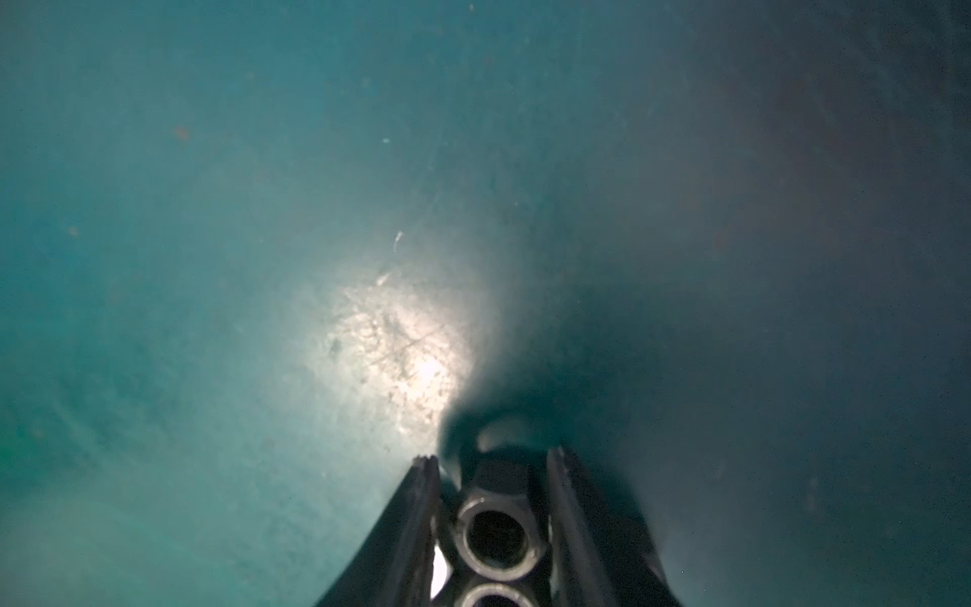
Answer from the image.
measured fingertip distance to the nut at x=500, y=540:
0.012 m.
